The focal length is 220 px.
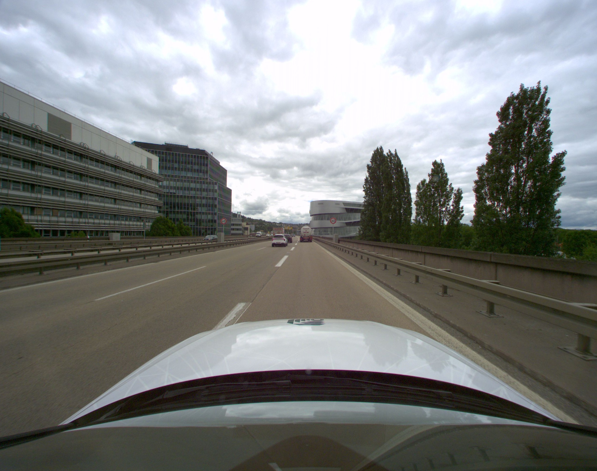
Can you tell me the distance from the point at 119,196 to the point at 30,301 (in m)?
69.6

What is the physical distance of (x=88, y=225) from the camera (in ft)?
169

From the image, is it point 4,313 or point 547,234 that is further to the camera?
point 547,234

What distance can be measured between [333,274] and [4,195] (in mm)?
59954

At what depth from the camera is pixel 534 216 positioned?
15.0 metres

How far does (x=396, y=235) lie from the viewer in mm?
34793

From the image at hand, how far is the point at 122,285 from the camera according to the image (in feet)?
23.2

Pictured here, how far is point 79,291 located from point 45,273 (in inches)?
163

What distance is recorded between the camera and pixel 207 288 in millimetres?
6426

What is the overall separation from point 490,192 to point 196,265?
841 inches

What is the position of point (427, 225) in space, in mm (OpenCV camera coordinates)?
(14323, -986, 25664)

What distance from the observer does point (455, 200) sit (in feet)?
82.6

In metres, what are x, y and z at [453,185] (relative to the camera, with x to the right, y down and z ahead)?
(17.38, -5.61, 25.77)

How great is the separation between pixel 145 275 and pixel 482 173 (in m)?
23.6

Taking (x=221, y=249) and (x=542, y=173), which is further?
(x=221, y=249)

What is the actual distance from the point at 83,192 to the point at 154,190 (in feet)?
79.1

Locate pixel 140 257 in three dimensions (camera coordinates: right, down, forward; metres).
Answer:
(-10.43, 1.46, 14.37)

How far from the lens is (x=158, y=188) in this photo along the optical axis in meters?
74.3

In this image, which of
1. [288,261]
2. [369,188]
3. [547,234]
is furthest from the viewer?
[369,188]

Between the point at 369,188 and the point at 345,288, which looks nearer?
the point at 345,288

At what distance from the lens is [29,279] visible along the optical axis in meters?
7.71

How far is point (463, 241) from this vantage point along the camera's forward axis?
82.5ft

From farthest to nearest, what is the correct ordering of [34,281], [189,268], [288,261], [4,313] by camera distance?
1. [288,261]
2. [189,268]
3. [34,281]
4. [4,313]
